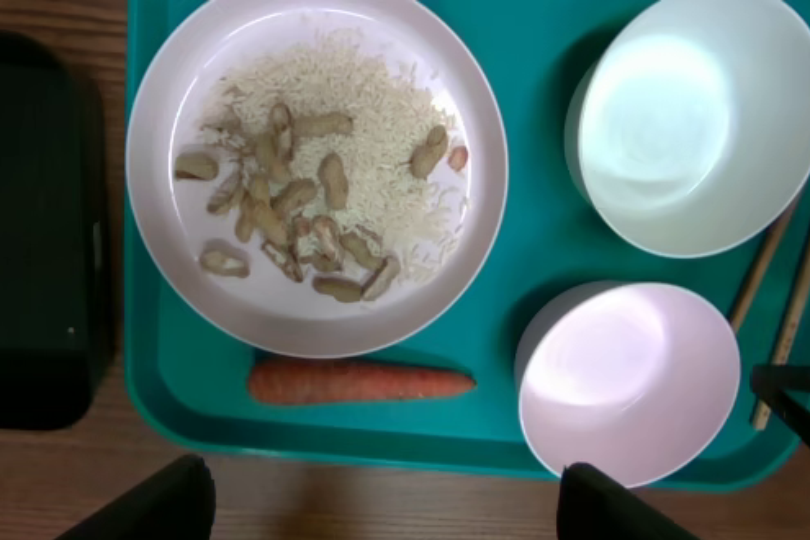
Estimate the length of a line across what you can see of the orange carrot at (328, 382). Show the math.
Actual size ≈ 12.8 cm
Edges: (247, 382), (473, 382)
Apparent size = 473 − 247 = 226 px
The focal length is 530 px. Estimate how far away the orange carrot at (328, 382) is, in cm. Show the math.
Depth = focal length × actual size / apparent size = 530 × 12.8 / 226 = 30.0 cm
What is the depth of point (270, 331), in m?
0.289
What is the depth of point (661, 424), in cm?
31.0
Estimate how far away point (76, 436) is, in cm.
31.2
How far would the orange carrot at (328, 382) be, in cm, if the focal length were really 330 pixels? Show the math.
Depth = focal length × actual size / apparent size = 330 × 12.8 / 226 = 18.7 cm
